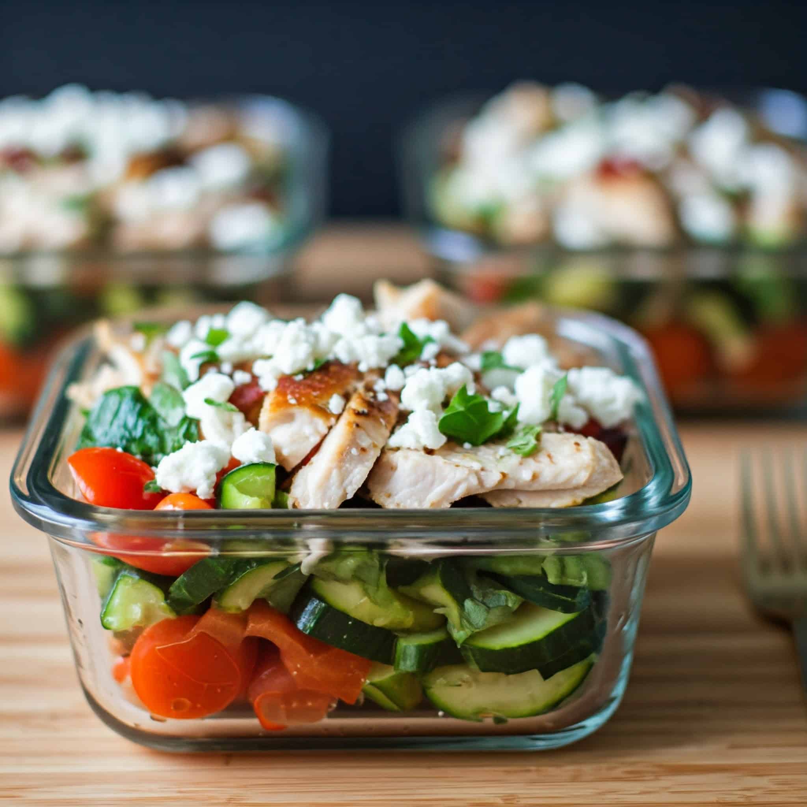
- estimated depth of the red tomato slice at (x=310, y=655): 361 millimetres
- the glass meal prep container at (x=360, y=544) range from camera: 349 millimetres
- camera range to the sliced cucumber at (x=500, y=690): 370 millimetres
- camera range to the halved cherry tomato at (x=187, y=670): 360 millimetres
- the point at (x=348, y=458) camera distance: 361 millimetres
- the point at (x=379, y=456) or the point at (x=32, y=669) nearer camera: the point at (x=379, y=456)
- Euclidean distance the sliced cucumber at (x=500, y=690) to the container rim at (x=369, y=522): 55 millimetres
